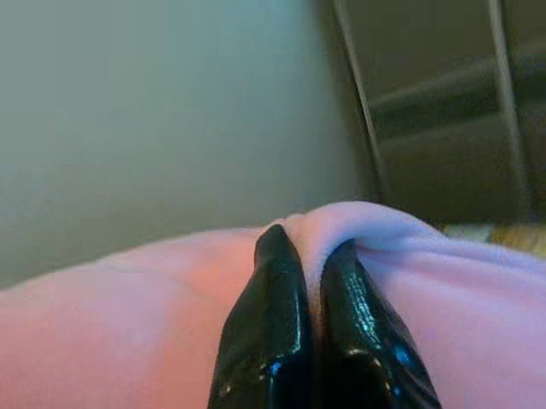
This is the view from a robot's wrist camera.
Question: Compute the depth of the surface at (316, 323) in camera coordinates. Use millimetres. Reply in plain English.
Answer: It's 69 mm away.

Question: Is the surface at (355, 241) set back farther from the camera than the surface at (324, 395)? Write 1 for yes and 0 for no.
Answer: 1

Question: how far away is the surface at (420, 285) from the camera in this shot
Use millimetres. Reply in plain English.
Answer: About 100 mm from the camera.

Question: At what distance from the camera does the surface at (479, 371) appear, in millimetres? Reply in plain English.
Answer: Close to 79 mm.

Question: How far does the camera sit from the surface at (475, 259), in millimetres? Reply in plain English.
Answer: It's 102 mm away.

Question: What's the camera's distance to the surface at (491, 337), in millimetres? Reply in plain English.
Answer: Close to 86 mm.

